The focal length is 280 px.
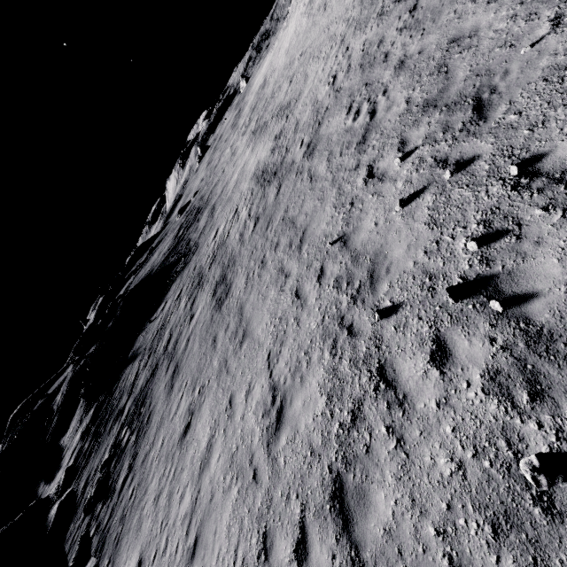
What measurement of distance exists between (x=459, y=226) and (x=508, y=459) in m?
3.67

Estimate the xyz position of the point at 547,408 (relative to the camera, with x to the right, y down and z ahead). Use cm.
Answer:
(303, 144, 325)

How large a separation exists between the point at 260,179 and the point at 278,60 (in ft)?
113

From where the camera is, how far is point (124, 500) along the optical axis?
12.6m

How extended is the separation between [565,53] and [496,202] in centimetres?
294

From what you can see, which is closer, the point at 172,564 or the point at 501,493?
the point at 501,493

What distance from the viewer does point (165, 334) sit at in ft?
66.2

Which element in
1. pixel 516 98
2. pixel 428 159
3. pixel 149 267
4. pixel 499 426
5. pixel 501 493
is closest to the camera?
pixel 501 493

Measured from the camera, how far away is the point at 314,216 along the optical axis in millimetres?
10086

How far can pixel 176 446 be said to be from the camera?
1099 cm

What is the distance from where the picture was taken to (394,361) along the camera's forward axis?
507 cm

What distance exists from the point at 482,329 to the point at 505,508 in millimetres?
2131

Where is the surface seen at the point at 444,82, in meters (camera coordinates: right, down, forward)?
(4.16, -5.19, 7.33)

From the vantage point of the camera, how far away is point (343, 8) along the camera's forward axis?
65.7 ft

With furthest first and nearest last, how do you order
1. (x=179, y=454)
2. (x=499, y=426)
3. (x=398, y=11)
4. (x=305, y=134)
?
(x=305, y=134) > (x=398, y=11) > (x=179, y=454) > (x=499, y=426)

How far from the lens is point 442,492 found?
370 cm

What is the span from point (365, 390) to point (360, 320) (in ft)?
4.87

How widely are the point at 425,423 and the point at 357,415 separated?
4.23 ft

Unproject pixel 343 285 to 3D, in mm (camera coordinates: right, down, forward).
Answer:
(1506, 56, 7141)

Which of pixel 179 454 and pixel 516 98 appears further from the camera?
pixel 179 454

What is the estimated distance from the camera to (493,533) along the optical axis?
10.4ft

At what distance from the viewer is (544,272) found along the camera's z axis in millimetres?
3842

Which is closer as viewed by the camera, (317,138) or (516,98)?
(516,98)
